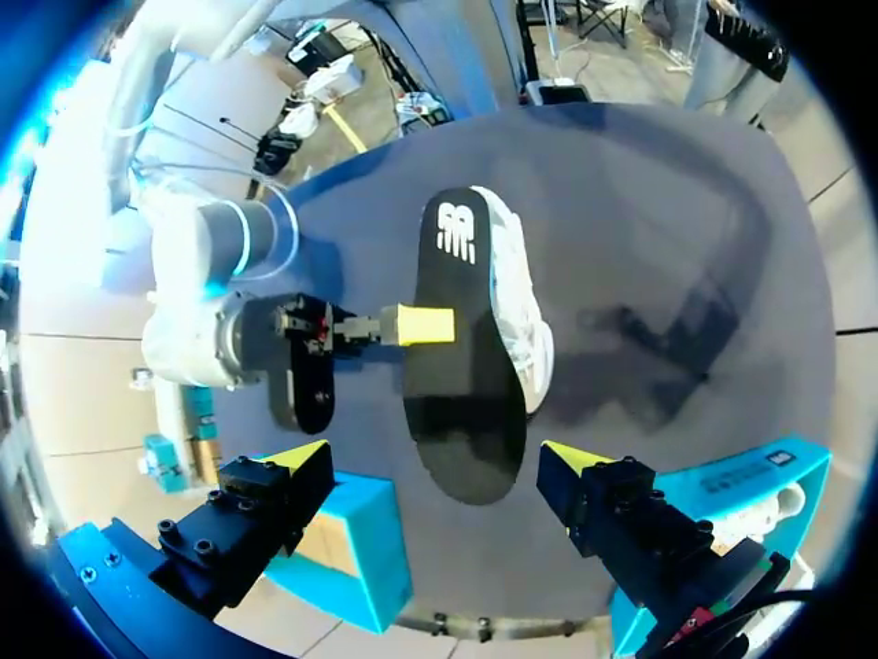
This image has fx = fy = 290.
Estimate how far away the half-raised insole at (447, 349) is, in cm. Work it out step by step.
True size ≈ 7.2 cm
Endpoints: (404, 358), (501, 340)
Size in the image = √((501 - 404)² + (358 - 340)²) = 99 px
Distance from the camera = focal length × true size / size in the image = 290 × 7.2 / 99 = 21.1 cm
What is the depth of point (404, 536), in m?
0.444
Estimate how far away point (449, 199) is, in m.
0.232
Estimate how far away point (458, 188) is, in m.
0.233
